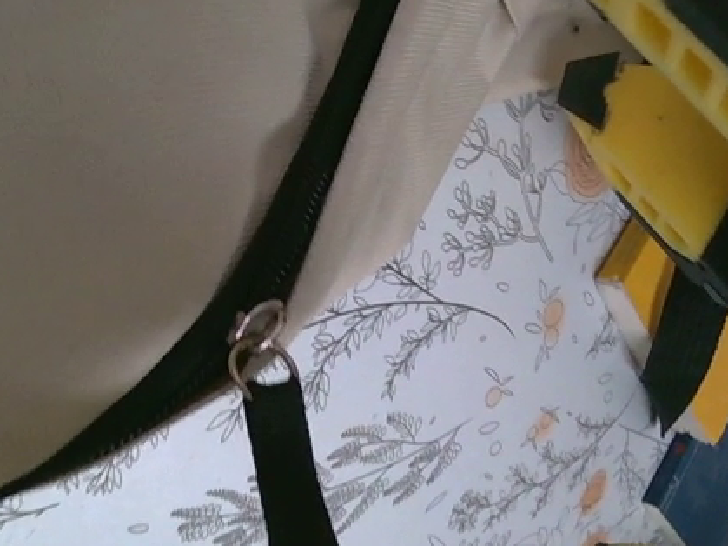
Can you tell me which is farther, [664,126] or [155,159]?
[664,126]

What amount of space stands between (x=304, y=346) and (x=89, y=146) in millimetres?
77

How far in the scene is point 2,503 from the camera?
146mm

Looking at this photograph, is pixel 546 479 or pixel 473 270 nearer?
pixel 473 270

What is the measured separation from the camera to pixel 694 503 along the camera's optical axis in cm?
36.7

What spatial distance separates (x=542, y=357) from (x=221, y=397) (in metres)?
0.140

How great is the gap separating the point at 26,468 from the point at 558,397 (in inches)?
7.96

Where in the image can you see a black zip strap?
[292, 510]

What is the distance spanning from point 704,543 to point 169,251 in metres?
0.382

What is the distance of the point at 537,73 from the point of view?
0.218 meters

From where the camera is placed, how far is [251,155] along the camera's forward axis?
0.164 meters

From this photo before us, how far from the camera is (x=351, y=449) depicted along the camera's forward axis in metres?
0.207

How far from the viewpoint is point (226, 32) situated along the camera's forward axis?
15.1 centimetres

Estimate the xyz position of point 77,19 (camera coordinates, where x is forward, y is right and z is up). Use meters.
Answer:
(0.133, -0.053, 0.047)

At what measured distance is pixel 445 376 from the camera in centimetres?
22.9

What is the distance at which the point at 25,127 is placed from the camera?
0.133m

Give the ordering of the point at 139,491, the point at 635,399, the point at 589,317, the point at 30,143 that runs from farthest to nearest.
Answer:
the point at 635,399
the point at 589,317
the point at 139,491
the point at 30,143

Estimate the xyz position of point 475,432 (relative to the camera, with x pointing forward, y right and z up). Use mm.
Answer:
(245, 41, -59)
